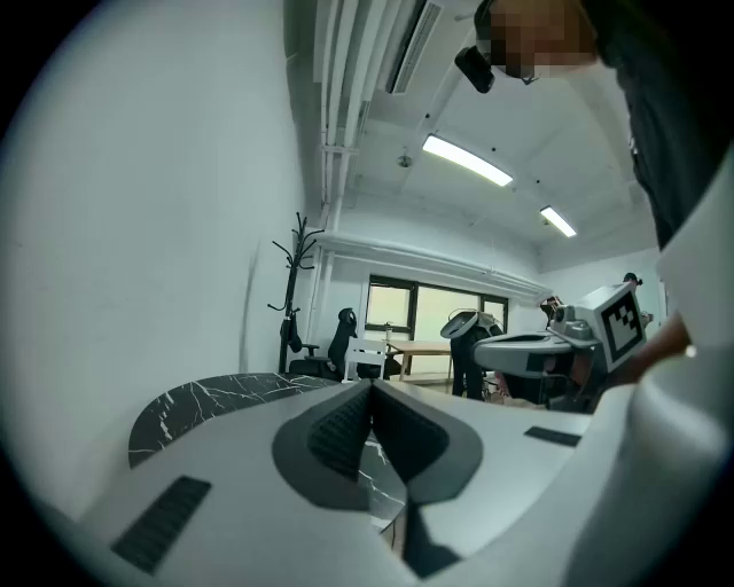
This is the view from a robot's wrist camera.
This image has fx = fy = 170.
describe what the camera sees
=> A fisheye view past a gripper's dark jaws shows a white room with a coat rack, chairs, tables, and people, one of them leaning in close at the right.
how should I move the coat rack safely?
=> Grip it by the central pole and keep it upright so it doesn't tip or catch its hooks on anything.
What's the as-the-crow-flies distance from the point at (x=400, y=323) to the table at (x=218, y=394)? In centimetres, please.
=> roughly 280 cm
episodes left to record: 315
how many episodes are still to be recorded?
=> There are 315 episodes left to record.
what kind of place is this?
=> It's an indoor room with white walls, exposed ceiling pipes and strip lights, like an office or lab.
